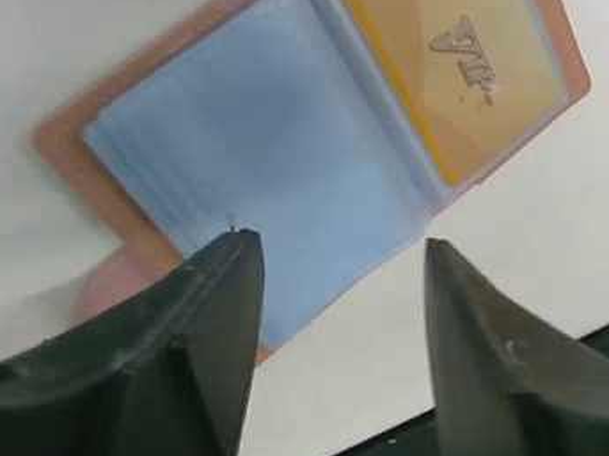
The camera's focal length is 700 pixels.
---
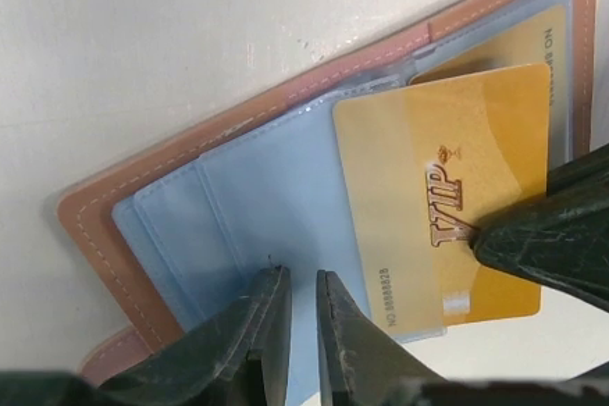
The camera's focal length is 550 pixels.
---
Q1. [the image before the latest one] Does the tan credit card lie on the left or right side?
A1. right

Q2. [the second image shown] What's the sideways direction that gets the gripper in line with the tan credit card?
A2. right

